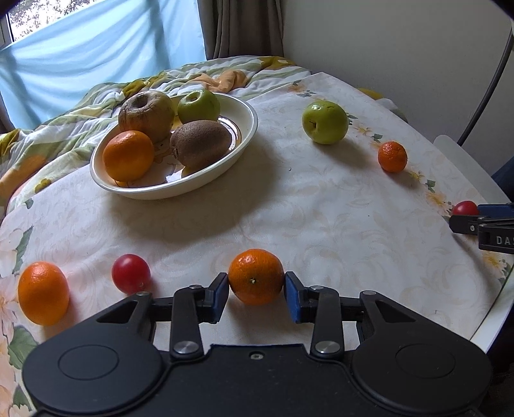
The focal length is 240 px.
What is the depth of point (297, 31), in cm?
94.5
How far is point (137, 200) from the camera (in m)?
0.224
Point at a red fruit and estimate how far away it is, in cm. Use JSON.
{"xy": [131, 271], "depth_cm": 15.5}
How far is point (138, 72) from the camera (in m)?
1.092
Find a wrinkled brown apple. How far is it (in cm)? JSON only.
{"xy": [148, 112], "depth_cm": 22.9}
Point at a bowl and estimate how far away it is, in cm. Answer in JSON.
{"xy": [166, 174], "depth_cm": 23.5}
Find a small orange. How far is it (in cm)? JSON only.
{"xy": [256, 272], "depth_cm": 13.7}
